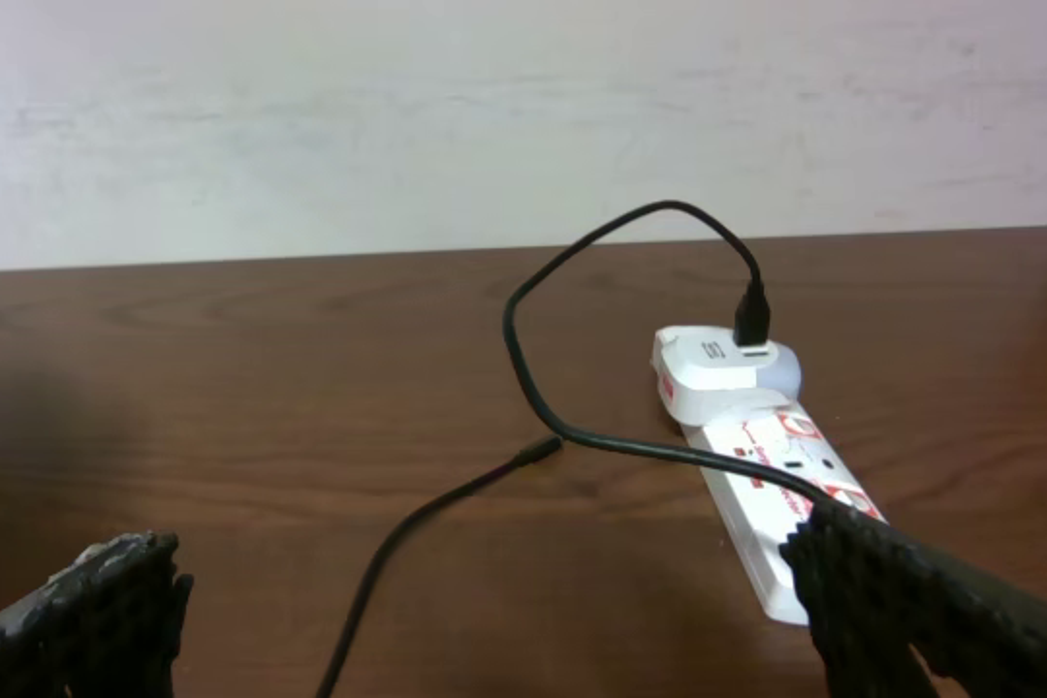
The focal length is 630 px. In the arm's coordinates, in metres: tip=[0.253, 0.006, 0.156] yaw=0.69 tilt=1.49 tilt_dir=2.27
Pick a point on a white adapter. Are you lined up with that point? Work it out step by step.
White adapter: at (728, 384)
Going straight down, the gripper lands: below the image
Gap right in the image ≈ 0.131 m
Gap up in the image ≈ 0.212 m
Image right, in the arm's axes = (cos(yaw), sin(yaw)) = (cos(0.69), sin(0.69)) = (0.771, 0.637)
Image up, in the arm's axes = (-sin(yaw), cos(yaw)) = (-0.637, 0.771)
Move = gap right × image right + gap up × image up = 0.131 × (0.771, 0.637) + 0.212 × (-0.637, 0.771) = (-0.034, 0.247) m
Target = tip + move = (0.253, 0.006) + (-0.034, 0.247) = (0.219, 0.253) m
Distance to move = √((-0.034)² + 0.247²) = 0.249 m
Lined up (within 0.02 m)? 0.249 ≥ 0.02, so no
